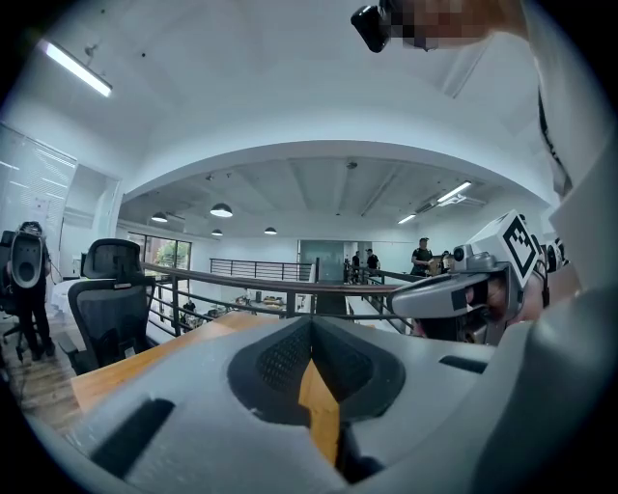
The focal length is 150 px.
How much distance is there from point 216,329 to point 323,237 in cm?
585.5

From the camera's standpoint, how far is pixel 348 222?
6.34 m

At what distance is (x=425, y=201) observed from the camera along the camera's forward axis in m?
4.46

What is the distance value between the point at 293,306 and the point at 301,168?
12.065 ft

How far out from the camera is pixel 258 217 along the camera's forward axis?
658.6cm

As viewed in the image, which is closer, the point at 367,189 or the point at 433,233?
the point at 367,189

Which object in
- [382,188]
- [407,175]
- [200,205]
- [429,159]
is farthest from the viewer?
[200,205]

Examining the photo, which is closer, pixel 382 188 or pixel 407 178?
pixel 407 178

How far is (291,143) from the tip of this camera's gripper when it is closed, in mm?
1390

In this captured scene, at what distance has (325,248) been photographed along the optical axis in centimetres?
643.6

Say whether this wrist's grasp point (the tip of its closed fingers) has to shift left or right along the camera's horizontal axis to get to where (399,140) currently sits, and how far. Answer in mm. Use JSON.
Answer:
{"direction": "right", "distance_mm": 774}

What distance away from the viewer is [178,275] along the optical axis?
3.891ft

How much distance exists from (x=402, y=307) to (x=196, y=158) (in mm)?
2039

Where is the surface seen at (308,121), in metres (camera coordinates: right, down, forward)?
(-0.010, -1.158, 1.098)

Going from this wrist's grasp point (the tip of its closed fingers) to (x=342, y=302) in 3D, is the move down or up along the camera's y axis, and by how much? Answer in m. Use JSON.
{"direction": "down", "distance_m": 2.264}

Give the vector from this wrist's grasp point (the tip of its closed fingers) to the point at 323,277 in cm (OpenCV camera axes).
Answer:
(63.4, 133.6, 628.9)

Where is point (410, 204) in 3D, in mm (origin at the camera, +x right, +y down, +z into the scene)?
(3968, -1666, 4927)

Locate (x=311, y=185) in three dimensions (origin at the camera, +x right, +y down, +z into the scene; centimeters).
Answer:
(6.0, -198.4, 453.8)

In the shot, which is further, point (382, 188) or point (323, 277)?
point (323, 277)

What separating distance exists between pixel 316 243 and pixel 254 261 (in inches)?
117.67

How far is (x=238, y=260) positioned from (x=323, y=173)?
5.43m

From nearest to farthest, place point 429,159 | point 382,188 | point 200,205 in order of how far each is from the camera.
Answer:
point 429,159
point 382,188
point 200,205

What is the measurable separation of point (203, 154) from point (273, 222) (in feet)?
17.45

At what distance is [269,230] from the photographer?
6.09 meters

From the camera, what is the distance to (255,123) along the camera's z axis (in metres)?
1.18

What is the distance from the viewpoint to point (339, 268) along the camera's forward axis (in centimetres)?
635.1

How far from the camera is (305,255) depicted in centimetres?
649.5
